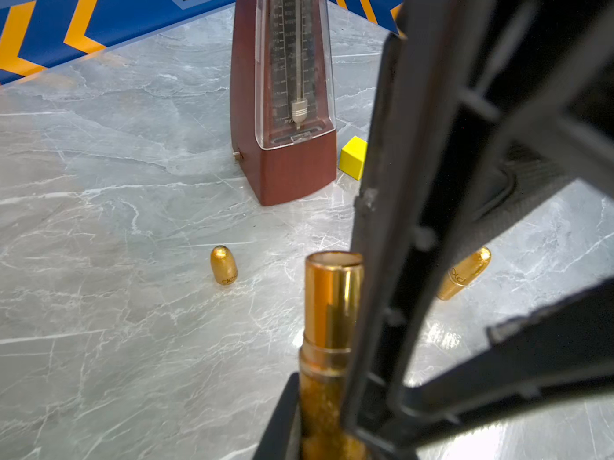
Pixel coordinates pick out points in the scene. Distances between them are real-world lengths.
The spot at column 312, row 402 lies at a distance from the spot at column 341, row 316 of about 2.2 cm.
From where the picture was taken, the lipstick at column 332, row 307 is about 7.1 cm away.
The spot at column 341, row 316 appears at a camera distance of 7.1 cm.
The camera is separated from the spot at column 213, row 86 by 41.1 cm.
